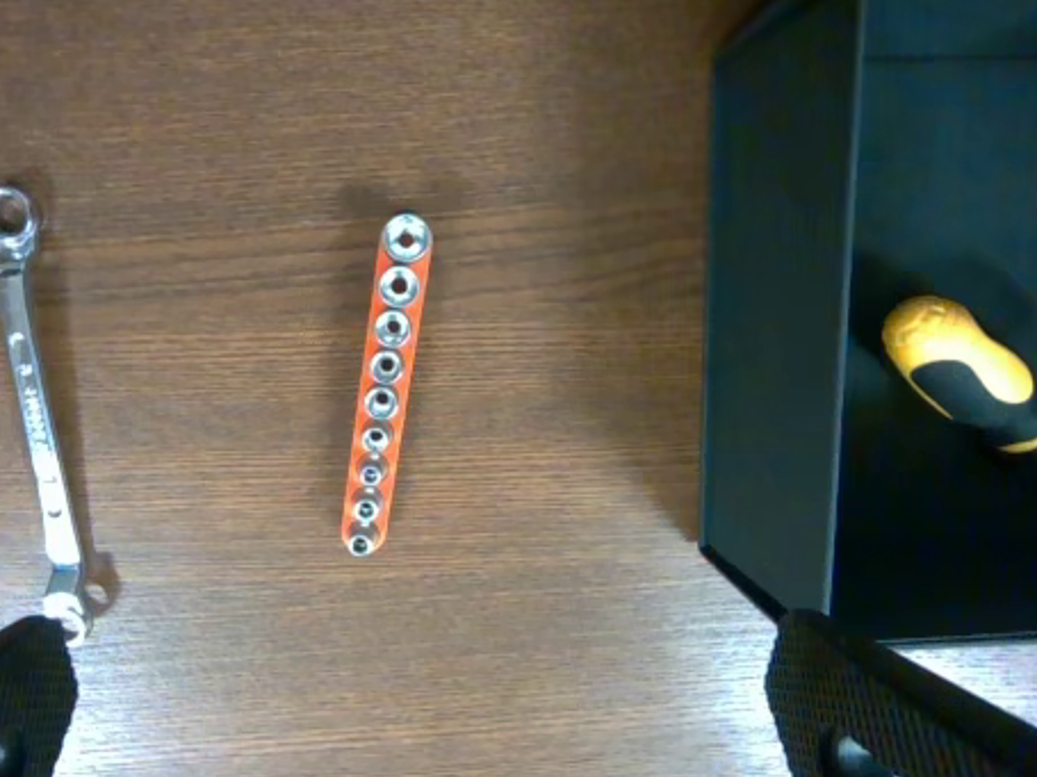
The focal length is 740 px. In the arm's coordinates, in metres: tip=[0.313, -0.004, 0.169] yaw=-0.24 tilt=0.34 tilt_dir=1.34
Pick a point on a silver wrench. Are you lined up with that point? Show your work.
Silver wrench: pixel (5, 210)
Spot straight below the gripper: (425, 427)
Gap right in the image ≈ -0.150 m
Gap up in the image ≈ 0.076 m
Image right, in the arm's axes = (cos(yaw), sin(yaw)) = (cos(-0.24), sin(-0.24)) = (0.971, -0.238)
Image up, in the arm's axes = (-sin(yaw), cos(yaw)) = (0.238, 0.971)
Move = gap right × image right + gap up × image up = -0.150 × (0.971, -0.238) + 0.076 × (0.238, 0.971) = (-0.128, 0.109) m
New position = tip + move = (0.313, -0.004) + (-0.128, 0.109) = (0.185, 0.105) m
Length of the move = √((-0.128)² + 0.109²) = 0.168 m
Lined up (within 0.02 m)? 0.168 ≥ 0.02, so no
